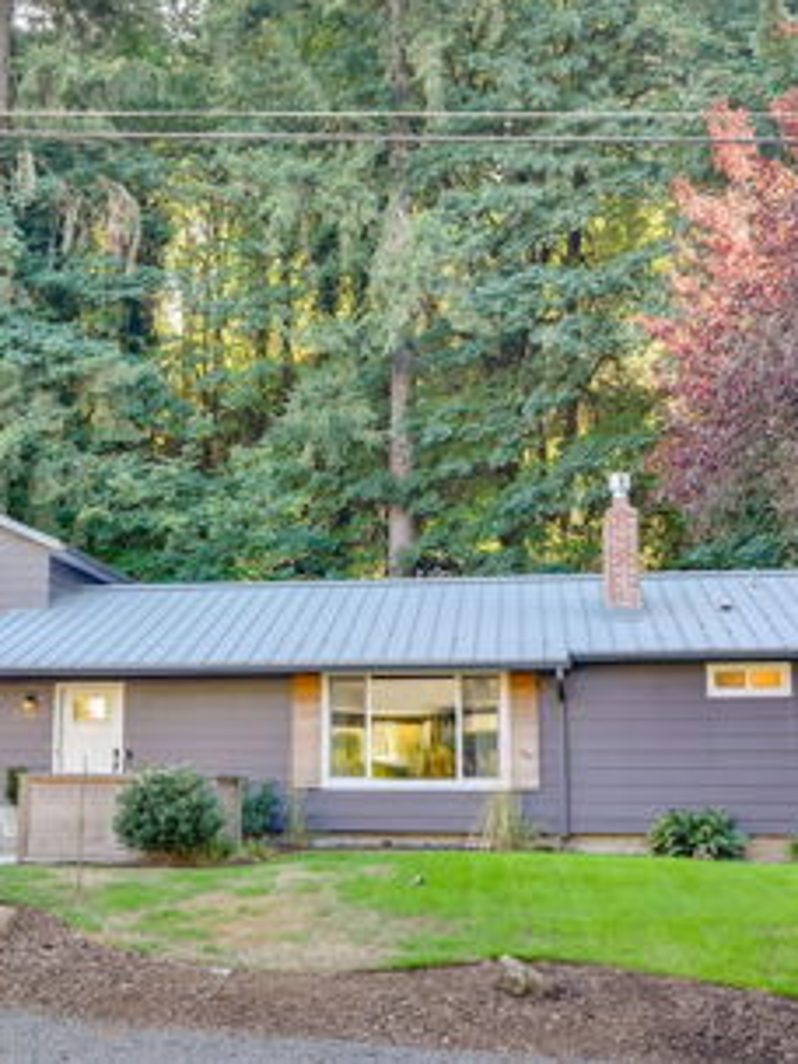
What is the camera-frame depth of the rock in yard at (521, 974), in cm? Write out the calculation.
Opposite edges: (494, 967), (557, 990)
Physical size across the line of sight ≈ 38.9 cm
Size in the image = √((557 - 494)² + (990 - 967)²) = 67 px
Focal length ≈ 1370 px
Depth = focal length × physical size / size in the image = 1370 × 38.9 / 67 = 795.4 cm
